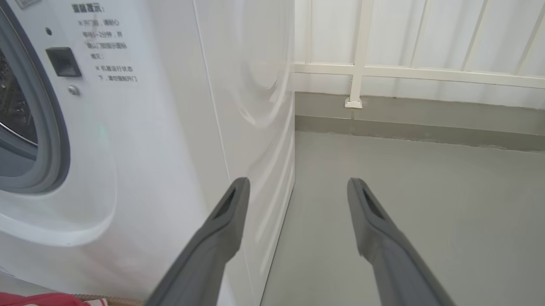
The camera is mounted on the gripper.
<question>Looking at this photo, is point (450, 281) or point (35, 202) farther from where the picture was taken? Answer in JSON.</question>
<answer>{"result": "point (450, 281)"}</answer>
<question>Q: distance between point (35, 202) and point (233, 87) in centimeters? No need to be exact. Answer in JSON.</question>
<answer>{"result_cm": 32}</answer>
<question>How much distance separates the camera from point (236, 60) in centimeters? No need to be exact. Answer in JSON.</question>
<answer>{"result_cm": 26}</answer>
